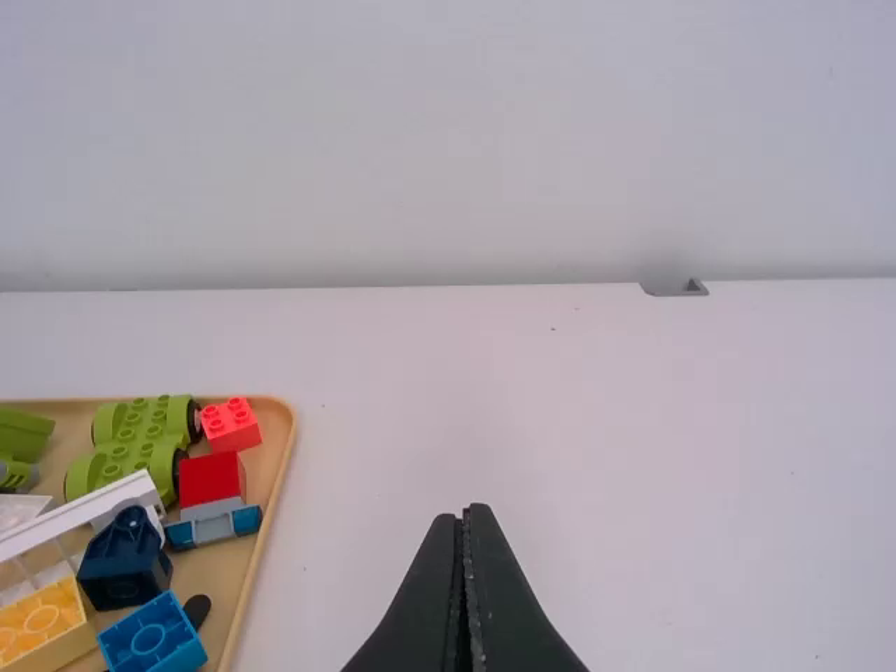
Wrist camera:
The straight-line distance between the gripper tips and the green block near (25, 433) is 36.7 centimetres.
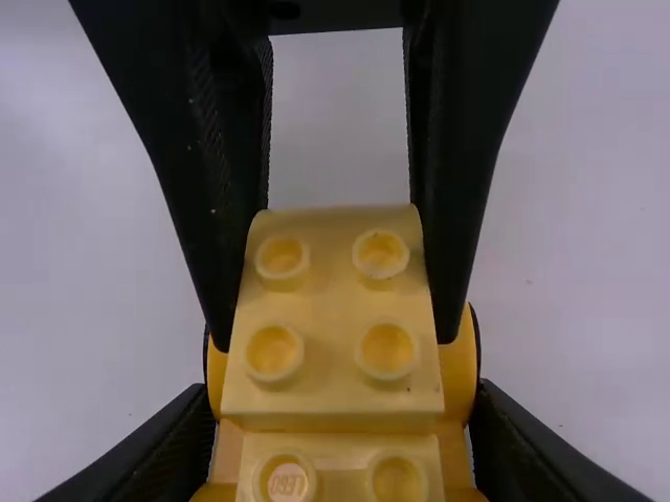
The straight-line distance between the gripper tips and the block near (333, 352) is 3.5 centimetres.
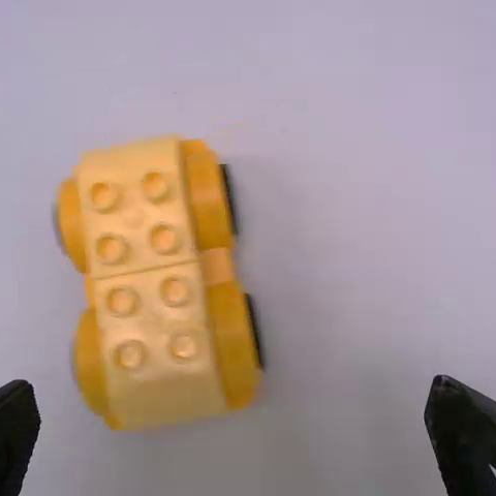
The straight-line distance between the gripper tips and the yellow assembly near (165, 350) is 2.8 centimetres.
